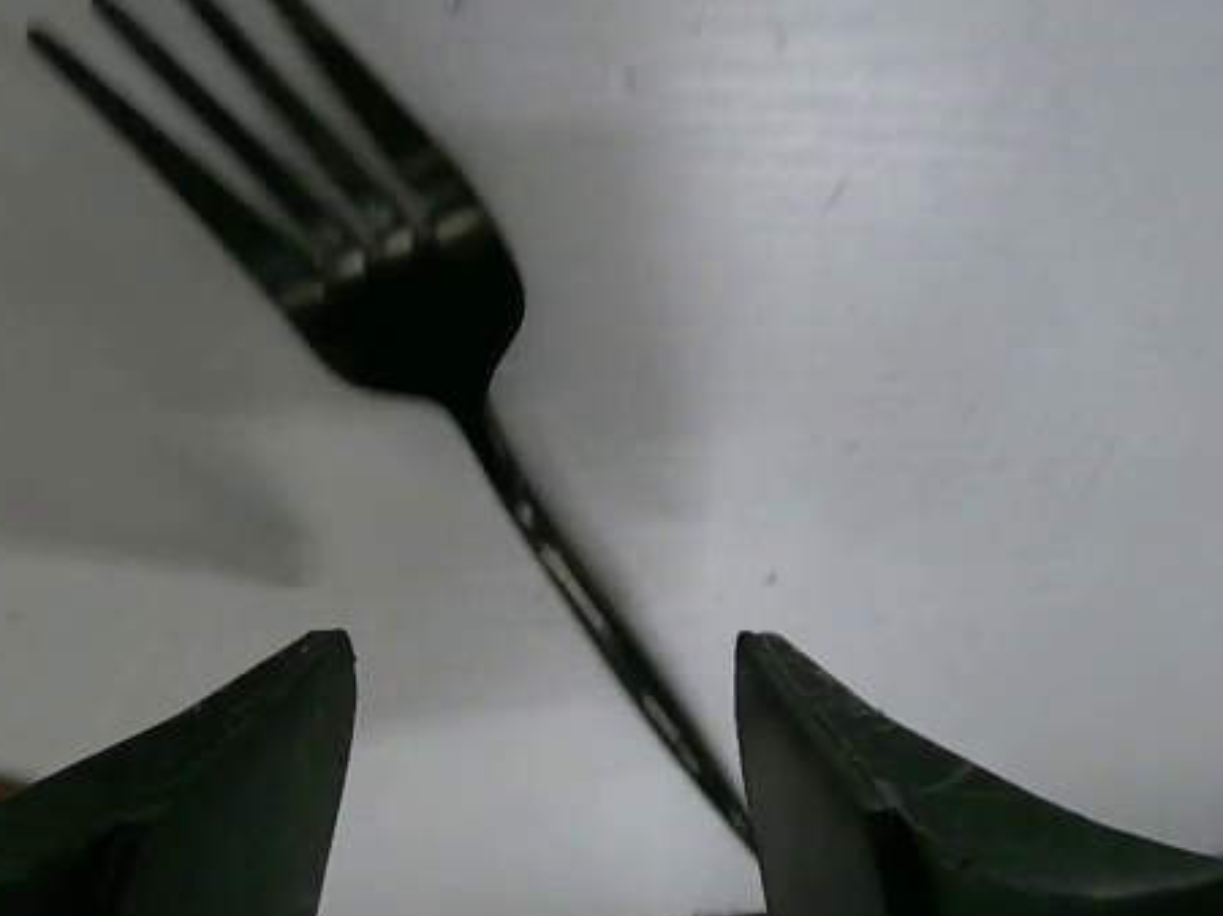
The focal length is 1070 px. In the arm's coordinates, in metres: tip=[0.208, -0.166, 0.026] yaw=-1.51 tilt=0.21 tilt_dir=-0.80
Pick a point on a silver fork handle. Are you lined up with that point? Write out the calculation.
Silver fork handle: at (591, 604)
Where the gripper would land: (522, 573)
Offset right in the picture ≈ 0.011 m
Offset up in the picture ≈ -0.008 m
Picture right, in the arm's axes = (cos(yaw), sin(yaw)) = (cos(-1.51), sin(-1.51)) = (0.061, -0.998)
Picture up, in the arm's axes = (-sin(yaw), cos(yaw)) = (0.998, 0.061)
Move = offset right × picture right + offset up × picture up = 0.011 × (0.061, -0.998) + (-0.008) × (0.998, 0.061) = (-0.007, -0.011) m
New position = tip + move = (0.208, -0.166) + (-0.007, -0.011) = (0.201, -0.177) m
Distance to move = √((-0.007)² + (-0.011)²) = 0.013 m
Lined up (within 0.02 m)? 0.013 < 0.02, so yes
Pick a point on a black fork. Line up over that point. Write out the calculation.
Black fork: at (392, 275)
Where the gripper would land: (522, 573)
Offset right in the picture ≈ -0.013 m
Offset up in the picture ≈ 0.054 m
Picture right, in the arm's axes = (cos(yaw), sin(yaw)) = (cos(-1.51), sin(-1.51)) = (0.061, -0.998)
Picture up, in the arm's axes = (-sin(yaw), cos(yaw)) = (0.998, 0.061)
Move = offset right × picture right + offset up × picture up = -0.013 × (0.061, -0.998) + 0.054 × (0.998, 0.061) = (0.053, 0.016) m
New position = tip + move = (0.208, -0.166) + (0.053, 0.016) = (0.261, -0.150) m
Distance to move = √(0.053² + 0.016²) = 0.055 m
Lined up before moving (within 0.02 m)? 0.055 ≥ 0.02, so no
